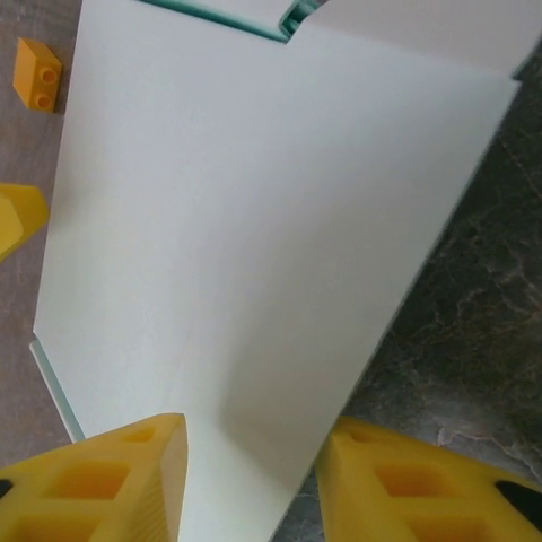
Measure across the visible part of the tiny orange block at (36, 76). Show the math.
True size: about 4.3 cm
Opposite edges: (33, 108), (41, 43)
Size in the image = sqrt((41 - 33)^2 + (108 - 43)^2) = 65 px
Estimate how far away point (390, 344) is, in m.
0.113
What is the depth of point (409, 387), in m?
0.109
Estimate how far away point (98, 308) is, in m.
0.149
